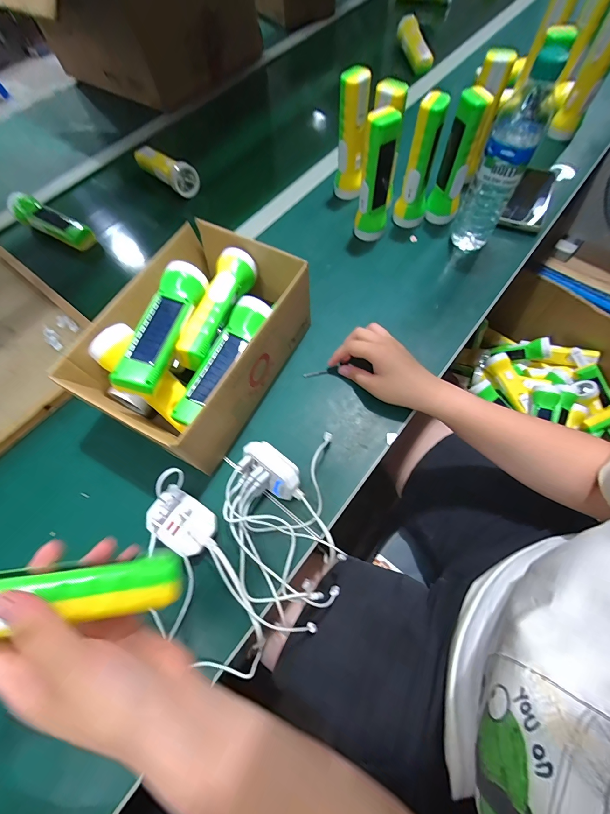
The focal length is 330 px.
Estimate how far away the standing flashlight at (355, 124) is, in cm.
54.0
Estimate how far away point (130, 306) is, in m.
0.353
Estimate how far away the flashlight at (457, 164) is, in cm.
49.4
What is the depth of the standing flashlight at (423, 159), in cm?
49.8
